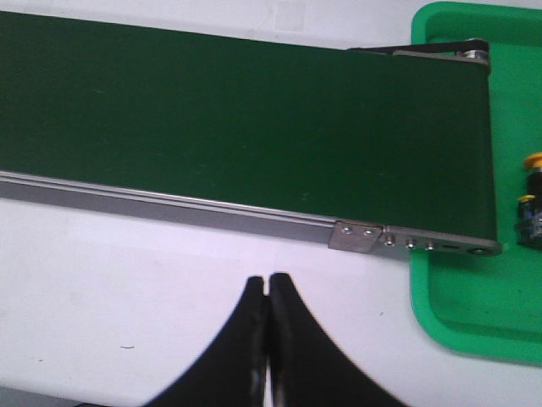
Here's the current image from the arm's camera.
Estimate the real-world distance between the surface at [193, 156] and the surface at [238, 203]. No need to be exact.

5 cm

How do the surface at [238, 203] and the surface at [147, 285] compare, which is closer to the camera?

the surface at [238, 203]

How far away from the viewer does the surface at [133, 338] sit? No need to be exact.

33 cm

